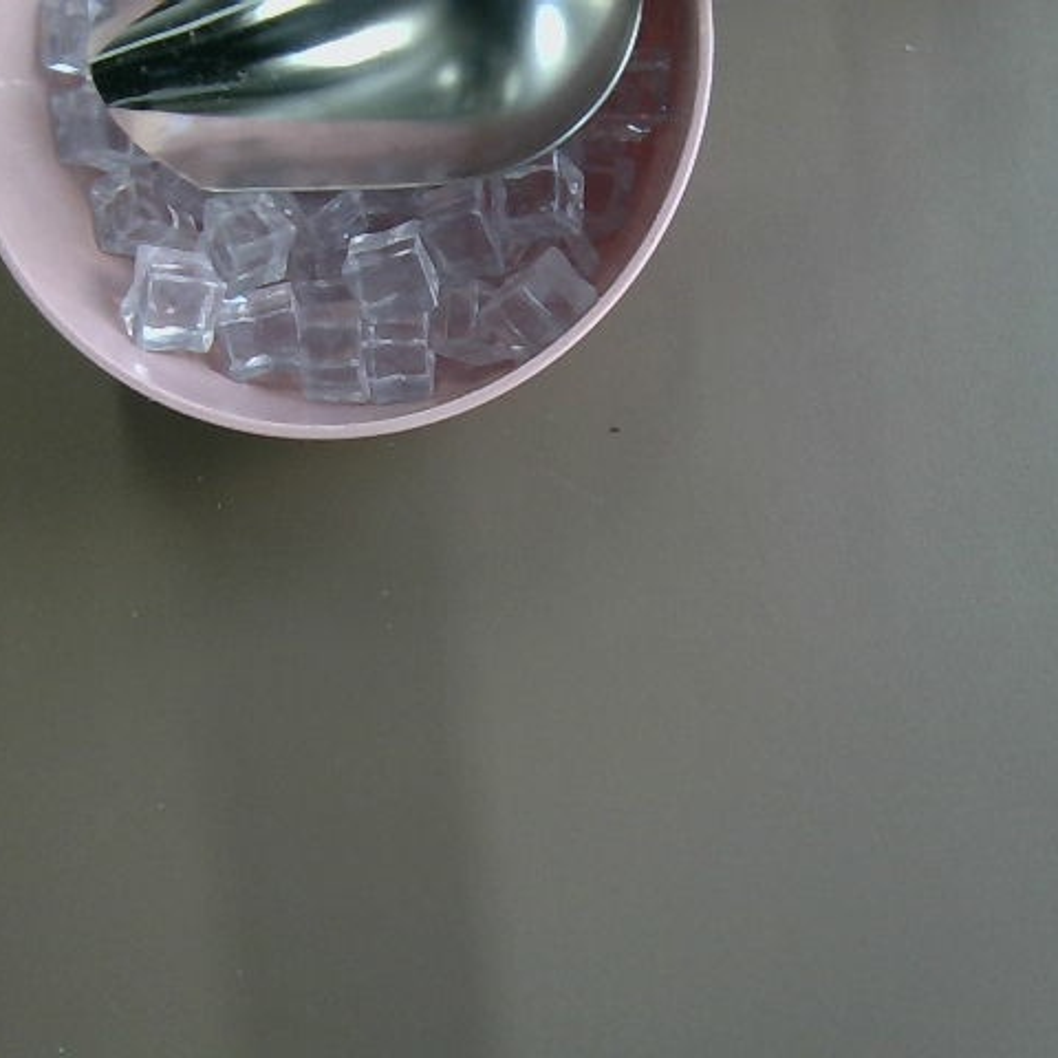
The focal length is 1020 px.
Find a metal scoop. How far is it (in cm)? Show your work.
Location: (250, 93)
Opposite edges: (102, 94), (607, 94)
Apparent size = 607 - 102 = 505 px
Actual size ≈ 13.8 cm
Depth = focal length × actual size / apparent size = 1020 × 13.8 / 505 = 27.9 cm
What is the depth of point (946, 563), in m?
0.35
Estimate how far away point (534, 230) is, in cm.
29.4
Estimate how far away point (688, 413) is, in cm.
35.4
